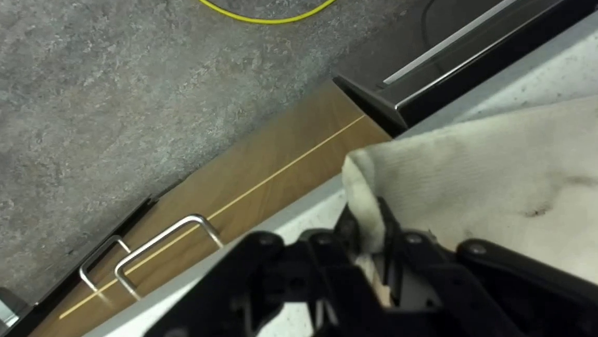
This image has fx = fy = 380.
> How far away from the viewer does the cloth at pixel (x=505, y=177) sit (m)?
0.179
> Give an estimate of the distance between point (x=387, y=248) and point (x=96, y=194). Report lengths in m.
1.210
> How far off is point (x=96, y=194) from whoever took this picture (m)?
1.155
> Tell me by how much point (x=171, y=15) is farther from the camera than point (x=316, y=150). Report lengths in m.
0.622
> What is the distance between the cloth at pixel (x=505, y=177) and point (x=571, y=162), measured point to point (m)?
0.034
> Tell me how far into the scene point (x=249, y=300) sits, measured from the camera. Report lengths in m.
0.099
